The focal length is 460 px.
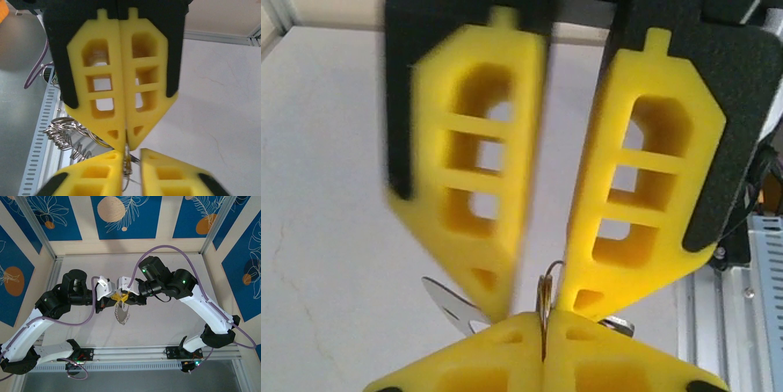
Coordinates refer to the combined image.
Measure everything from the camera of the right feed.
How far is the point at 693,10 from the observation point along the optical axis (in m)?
0.069

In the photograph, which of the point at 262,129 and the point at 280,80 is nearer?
the point at 262,129

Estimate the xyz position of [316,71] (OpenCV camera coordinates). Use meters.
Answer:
(-0.350, -0.212, 0.771)

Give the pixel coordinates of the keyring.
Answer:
(548, 289)

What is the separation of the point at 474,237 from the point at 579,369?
33 mm

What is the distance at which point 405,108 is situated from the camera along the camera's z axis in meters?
0.083

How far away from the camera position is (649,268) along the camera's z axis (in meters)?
0.090

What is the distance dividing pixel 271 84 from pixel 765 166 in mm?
750

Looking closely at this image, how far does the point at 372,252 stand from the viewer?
0.555 metres

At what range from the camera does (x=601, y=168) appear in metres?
0.083

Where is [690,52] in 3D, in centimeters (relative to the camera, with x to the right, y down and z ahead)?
(2.7, -2.3, 7.1)

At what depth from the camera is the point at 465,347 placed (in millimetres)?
78

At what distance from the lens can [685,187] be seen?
80 millimetres

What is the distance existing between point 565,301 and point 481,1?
0.060 metres

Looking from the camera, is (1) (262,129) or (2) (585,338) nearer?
(2) (585,338)

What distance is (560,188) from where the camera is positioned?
23.14 inches

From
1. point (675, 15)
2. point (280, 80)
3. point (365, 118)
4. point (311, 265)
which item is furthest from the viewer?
point (280, 80)

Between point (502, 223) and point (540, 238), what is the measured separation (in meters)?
0.461
